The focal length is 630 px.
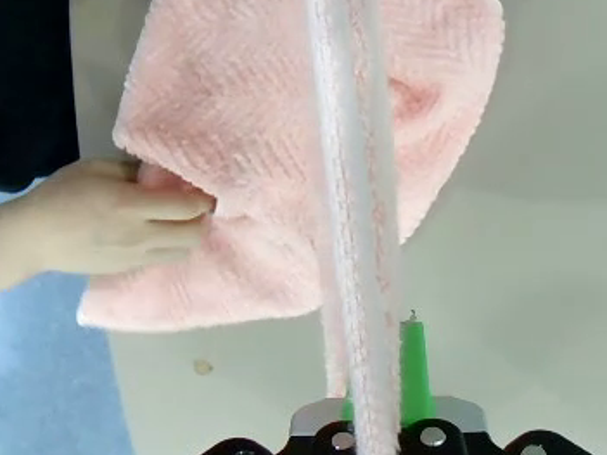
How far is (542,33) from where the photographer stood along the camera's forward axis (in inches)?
16.11

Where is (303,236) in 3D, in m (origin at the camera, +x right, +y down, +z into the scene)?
(0.000, 0.006, 0.454)

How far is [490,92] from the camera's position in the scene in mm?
423

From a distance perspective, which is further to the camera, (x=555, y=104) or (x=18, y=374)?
(x=18, y=374)

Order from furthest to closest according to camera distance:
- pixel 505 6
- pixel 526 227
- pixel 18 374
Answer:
pixel 18 374, pixel 526 227, pixel 505 6

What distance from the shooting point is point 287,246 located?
465mm

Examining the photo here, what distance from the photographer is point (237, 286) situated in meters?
0.489

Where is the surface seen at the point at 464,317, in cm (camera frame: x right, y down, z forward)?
(12.6, 7.2, 48.1)

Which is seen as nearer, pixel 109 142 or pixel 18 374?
pixel 109 142

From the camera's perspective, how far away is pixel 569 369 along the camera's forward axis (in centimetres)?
46.7

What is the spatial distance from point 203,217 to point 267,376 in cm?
16.8

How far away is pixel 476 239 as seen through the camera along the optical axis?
1.519 feet

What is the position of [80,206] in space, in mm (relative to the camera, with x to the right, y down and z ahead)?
(-158, -13, 425)

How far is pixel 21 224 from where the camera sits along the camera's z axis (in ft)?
1.348

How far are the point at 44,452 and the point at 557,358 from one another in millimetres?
1988

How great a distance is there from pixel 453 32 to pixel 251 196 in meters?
0.182

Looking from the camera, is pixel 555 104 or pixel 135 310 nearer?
pixel 555 104

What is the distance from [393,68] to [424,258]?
15.2cm

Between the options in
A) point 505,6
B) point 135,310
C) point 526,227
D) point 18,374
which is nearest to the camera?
point 505,6

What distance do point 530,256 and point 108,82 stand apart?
1.256 ft

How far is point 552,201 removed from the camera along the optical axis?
0.438 m

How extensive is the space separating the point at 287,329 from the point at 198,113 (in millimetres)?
207

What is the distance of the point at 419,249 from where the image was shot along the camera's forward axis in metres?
0.478
